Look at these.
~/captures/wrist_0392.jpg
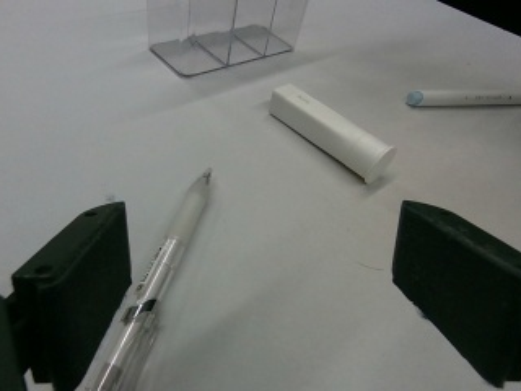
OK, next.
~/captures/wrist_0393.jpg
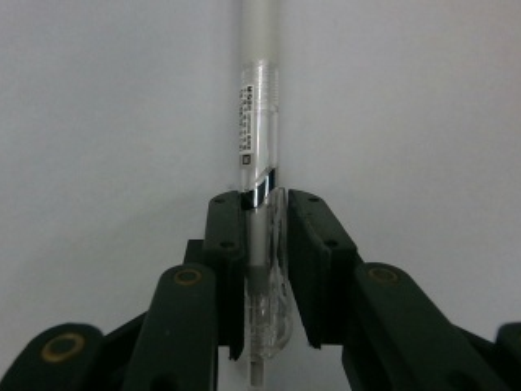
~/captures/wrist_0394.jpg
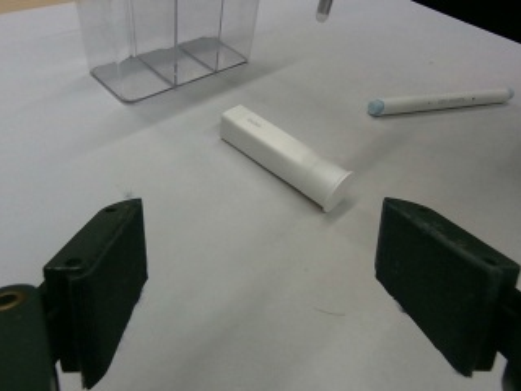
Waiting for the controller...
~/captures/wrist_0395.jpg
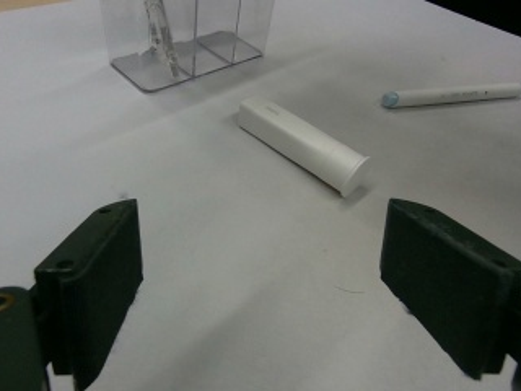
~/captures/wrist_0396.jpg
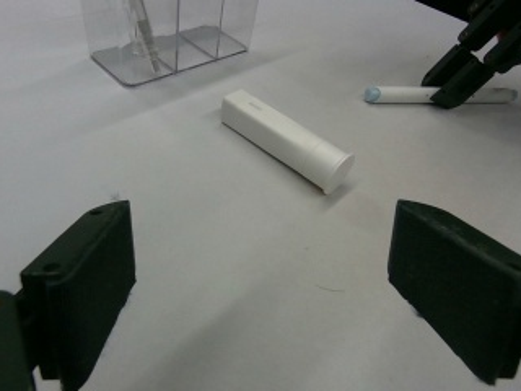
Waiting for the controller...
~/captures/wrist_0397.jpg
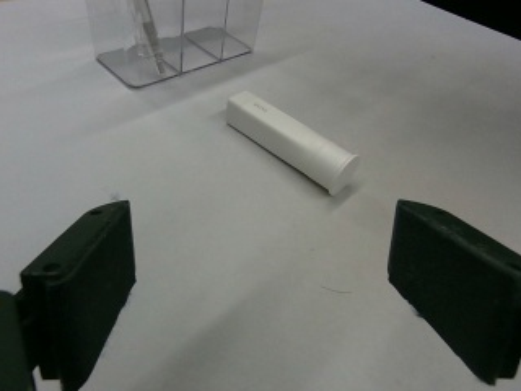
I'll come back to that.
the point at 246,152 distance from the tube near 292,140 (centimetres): 3.2
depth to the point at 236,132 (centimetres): 23.8
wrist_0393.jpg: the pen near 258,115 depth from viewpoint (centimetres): 9.0
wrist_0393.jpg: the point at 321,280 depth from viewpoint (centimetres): 7.2
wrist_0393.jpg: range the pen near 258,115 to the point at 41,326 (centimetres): 9.1
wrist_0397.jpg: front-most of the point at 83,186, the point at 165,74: point at 83,186
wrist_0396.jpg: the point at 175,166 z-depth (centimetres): 20.6
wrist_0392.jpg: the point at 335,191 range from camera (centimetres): 21.9
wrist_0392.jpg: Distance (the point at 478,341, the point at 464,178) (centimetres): 20.5
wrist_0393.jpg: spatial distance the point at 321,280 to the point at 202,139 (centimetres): 6.2
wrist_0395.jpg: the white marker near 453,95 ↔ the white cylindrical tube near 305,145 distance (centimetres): 17.3
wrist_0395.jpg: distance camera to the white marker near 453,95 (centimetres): 30.7
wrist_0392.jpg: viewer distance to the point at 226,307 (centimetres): 15.5
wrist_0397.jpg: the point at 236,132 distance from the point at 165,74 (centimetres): 7.7
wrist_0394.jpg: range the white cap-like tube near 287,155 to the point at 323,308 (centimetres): 8.7
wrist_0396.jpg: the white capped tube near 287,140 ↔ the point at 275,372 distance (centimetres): 12.4
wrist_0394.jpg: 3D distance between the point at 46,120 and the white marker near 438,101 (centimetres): 30.0
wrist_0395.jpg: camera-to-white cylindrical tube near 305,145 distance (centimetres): 21.4
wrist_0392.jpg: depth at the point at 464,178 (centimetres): 25.3
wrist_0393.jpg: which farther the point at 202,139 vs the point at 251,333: point at 202,139
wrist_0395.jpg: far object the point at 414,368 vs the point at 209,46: point at 209,46
